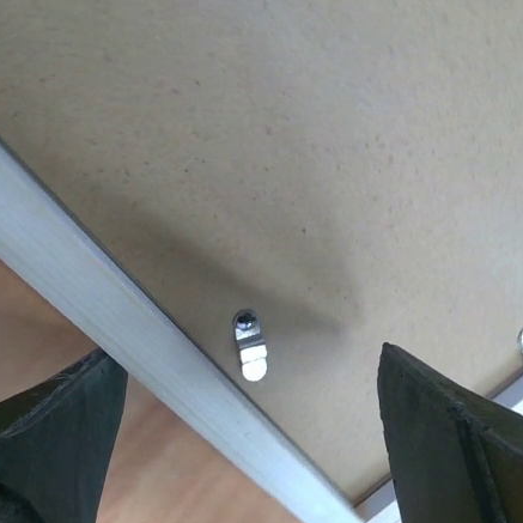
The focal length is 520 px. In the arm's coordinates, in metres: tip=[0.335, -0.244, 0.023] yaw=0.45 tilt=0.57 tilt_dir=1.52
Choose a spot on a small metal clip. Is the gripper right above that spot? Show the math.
Small metal clip: pixel (251, 346)
Spot straight below the gripper: (240, 335)
Error right in the picture ≈ 0.003 m
Error up in the picture ≈ -0.005 m
Picture right, in the arm's axes = (cos(yaw), sin(yaw)) = (cos(0.45), sin(0.45)) = (0.900, 0.435)
Picture up, in the arm's axes = (-sin(yaw), cos(yaw)) = (-0.435, 0.900)
Move = error right * picture right + error up * picture up = 0.003 * (0.900, 0.435) + (-0.005) * (-0.435, 0.900) = (0.005, -0.003) m
New position = tip + move = (0.335, -0.244) + (0.005, -0.003) = (0.340, -0.247) m
Distance to move = sqrt(0.005^2 + (-0.003)^2) = 0.006 m
Lined up (within 0.02 m)? 0.006 < 0.02, so yes
